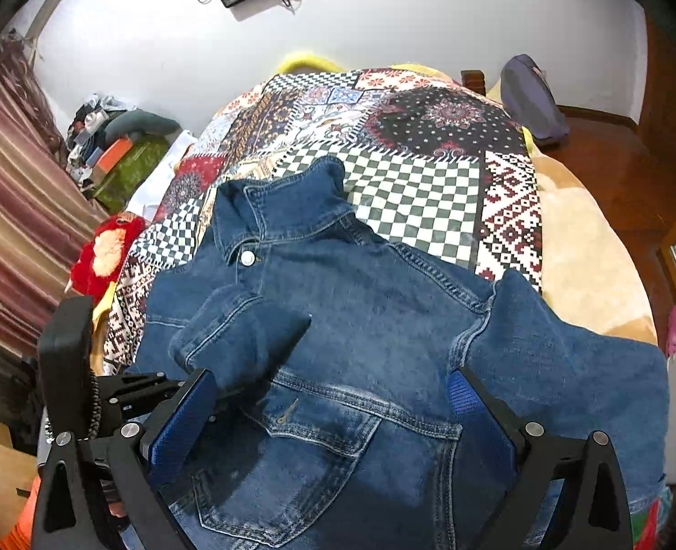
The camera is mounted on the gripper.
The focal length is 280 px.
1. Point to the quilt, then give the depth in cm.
(419, 194), 31 cm
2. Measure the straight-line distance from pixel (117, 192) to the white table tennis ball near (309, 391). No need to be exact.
This image doesn't seem to have a white table tennis ball in it.
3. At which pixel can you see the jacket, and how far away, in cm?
(373, 309), 25 cm
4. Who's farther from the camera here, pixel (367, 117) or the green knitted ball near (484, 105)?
This photo doesn't show any green knitted ball.
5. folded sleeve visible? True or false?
true
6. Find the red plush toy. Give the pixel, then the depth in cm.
(105, 253), 56 cm
